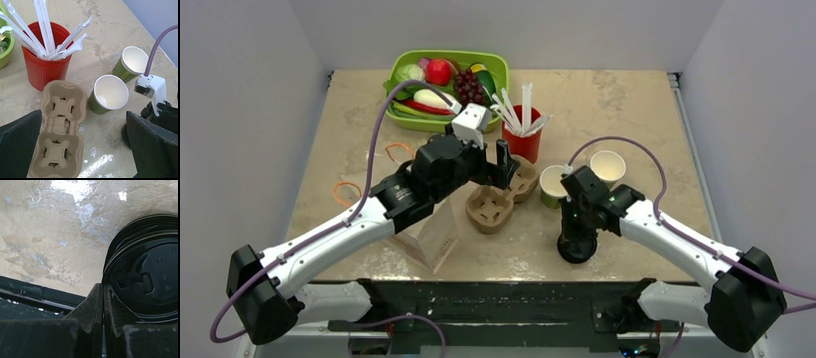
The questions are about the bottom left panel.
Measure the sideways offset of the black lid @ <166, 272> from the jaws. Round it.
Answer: 0.05 meters right
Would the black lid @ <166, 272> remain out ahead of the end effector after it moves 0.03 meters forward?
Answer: nope
